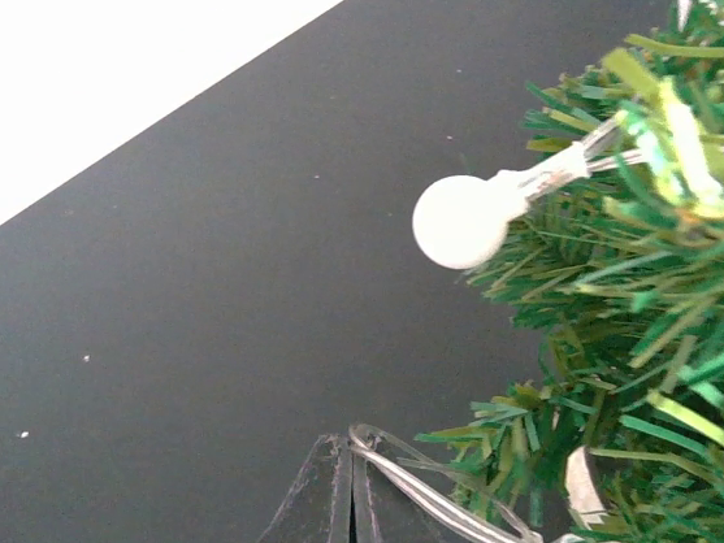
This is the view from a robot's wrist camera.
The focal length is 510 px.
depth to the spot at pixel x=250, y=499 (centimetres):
27
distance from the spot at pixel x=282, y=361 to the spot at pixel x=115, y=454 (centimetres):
12
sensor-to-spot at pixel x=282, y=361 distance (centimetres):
32
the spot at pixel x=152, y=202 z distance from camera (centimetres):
42
